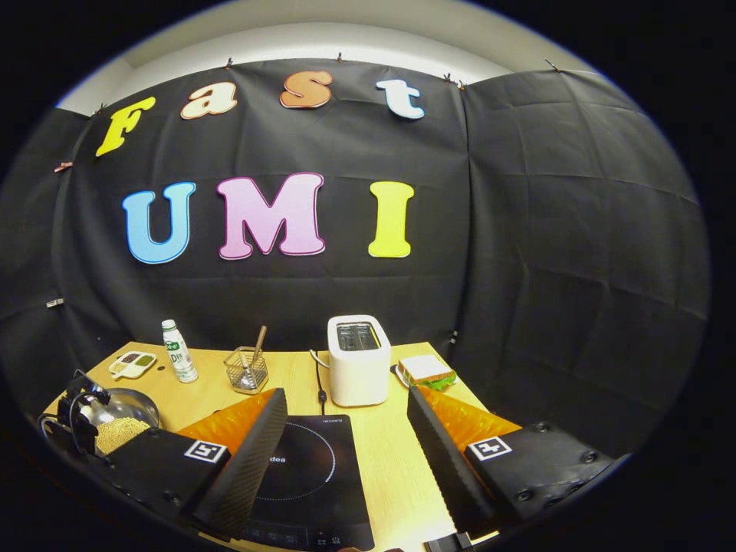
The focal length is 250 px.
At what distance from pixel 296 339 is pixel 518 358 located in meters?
0.880

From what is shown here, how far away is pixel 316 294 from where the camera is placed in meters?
0.865

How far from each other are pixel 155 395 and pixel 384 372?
605 millimetres

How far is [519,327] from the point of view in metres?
0.796

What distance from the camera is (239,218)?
0.741 metres

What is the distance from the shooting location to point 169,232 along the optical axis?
2.188 feet

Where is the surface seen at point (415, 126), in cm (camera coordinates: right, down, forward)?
(22.4, -72.9, 86.2)

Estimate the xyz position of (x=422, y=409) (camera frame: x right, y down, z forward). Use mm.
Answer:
(30, 78, 109)

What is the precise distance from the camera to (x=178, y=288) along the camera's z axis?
2.347ft

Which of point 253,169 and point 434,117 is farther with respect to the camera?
point 434,117

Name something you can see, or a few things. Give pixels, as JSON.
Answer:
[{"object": "cooktop", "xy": [307, 468]}, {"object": "pot", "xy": [113, 412]}]

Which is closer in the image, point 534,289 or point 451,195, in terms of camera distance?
point 534,289

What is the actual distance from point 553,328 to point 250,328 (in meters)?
1.112

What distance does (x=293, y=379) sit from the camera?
574 mm

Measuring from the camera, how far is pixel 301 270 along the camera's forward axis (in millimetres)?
838

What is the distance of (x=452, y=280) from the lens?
3.322 ft

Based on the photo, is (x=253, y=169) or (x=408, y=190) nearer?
(x=253, y=169)

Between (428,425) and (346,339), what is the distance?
44.2 cm
